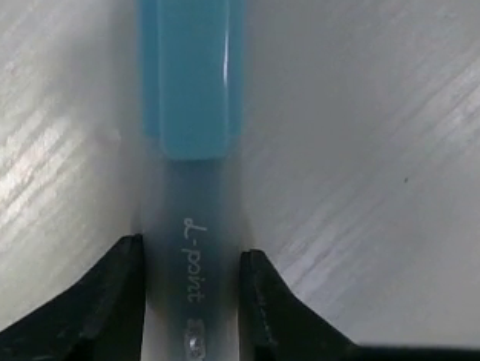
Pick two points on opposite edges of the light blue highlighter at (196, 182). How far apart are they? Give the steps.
Real span ≈ 2.2 cm
Edge pixels: (146, 182), (238, 182)
Apparent span = 238 − 146 = 92 px
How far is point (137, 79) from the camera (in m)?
0.138
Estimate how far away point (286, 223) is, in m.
0.152
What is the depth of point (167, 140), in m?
0.130
